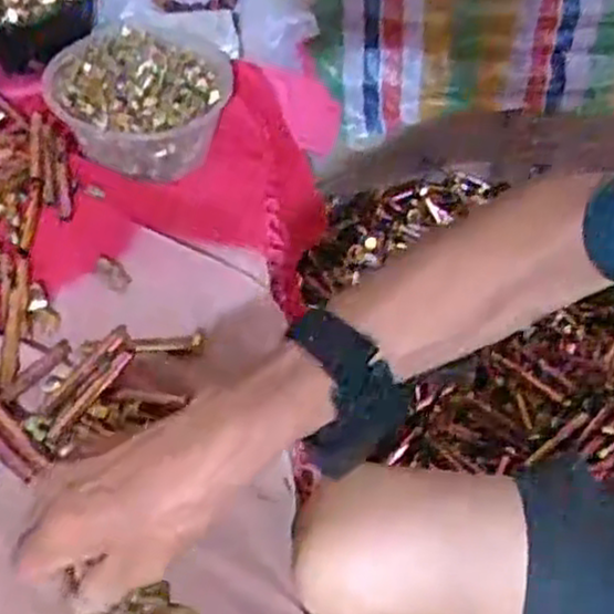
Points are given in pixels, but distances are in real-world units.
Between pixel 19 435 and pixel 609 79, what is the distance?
924 mm

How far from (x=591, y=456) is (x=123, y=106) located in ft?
1.995

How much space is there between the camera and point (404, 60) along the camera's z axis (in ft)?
3.741

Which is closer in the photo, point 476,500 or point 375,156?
point 476,500

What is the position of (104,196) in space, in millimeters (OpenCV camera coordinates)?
(-182, -100, 750)

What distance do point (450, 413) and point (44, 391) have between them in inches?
19.64

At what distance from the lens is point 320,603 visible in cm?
49.8

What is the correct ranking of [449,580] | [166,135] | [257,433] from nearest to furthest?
[257,433]
[449,580]
[166,135]

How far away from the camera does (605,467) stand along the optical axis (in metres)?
0.905

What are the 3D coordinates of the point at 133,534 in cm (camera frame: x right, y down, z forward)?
(-8.8, 11.6, 42.3)

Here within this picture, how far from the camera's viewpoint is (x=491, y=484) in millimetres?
527

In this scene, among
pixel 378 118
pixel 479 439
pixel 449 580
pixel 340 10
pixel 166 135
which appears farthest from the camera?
pixel 378 118

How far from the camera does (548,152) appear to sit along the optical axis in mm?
1234

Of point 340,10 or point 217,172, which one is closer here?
point 217,172

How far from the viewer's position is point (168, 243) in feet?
2.252

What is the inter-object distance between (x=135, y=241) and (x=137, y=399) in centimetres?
16.5

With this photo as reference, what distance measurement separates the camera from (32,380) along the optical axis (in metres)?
0.617

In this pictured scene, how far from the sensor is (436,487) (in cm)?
51.6

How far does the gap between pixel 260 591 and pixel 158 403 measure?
15.6 centimetres

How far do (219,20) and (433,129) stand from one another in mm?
403

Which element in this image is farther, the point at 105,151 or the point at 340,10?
the point at 340,10

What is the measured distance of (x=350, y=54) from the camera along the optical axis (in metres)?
1.118

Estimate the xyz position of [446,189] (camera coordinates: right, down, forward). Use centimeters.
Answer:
(21.9, -18.5, 129.6)
